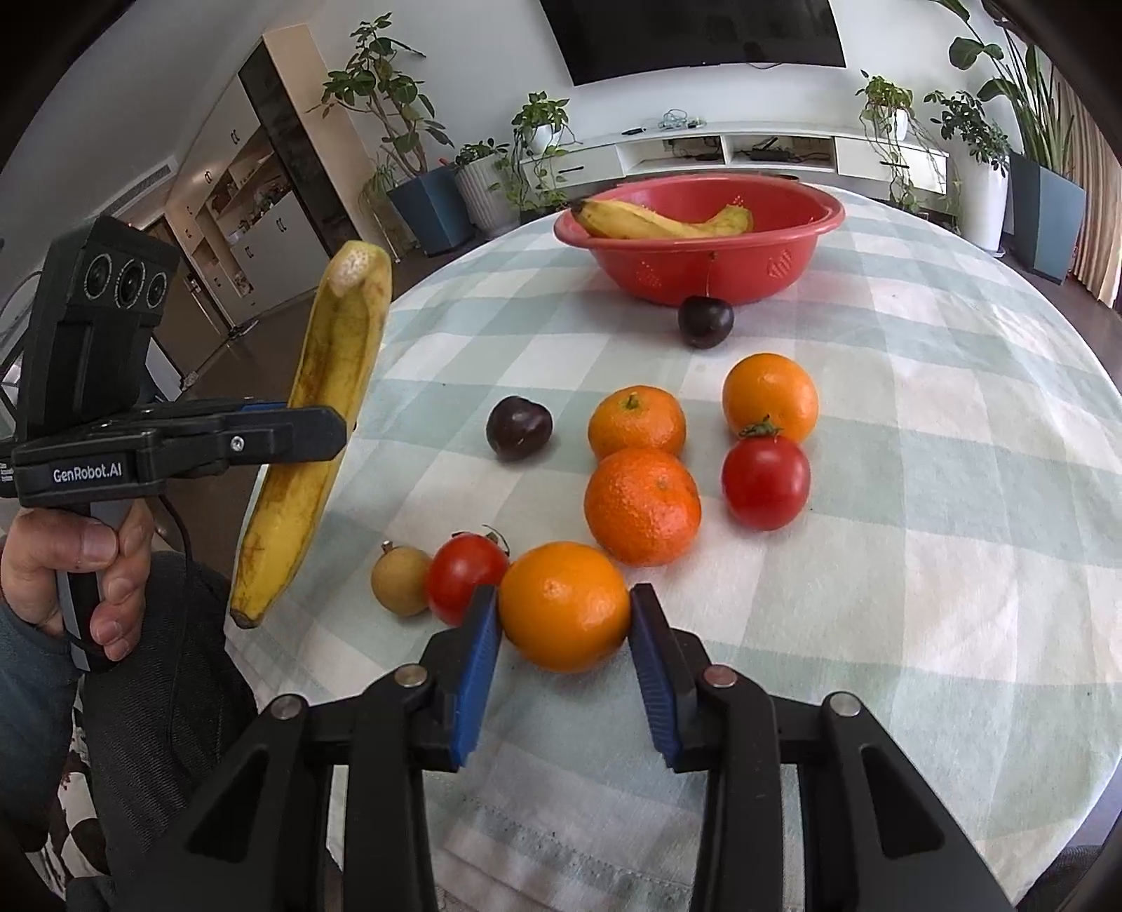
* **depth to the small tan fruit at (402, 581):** 0.147 m
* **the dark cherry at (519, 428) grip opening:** 0.030 m
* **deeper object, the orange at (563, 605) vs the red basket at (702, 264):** the red basket
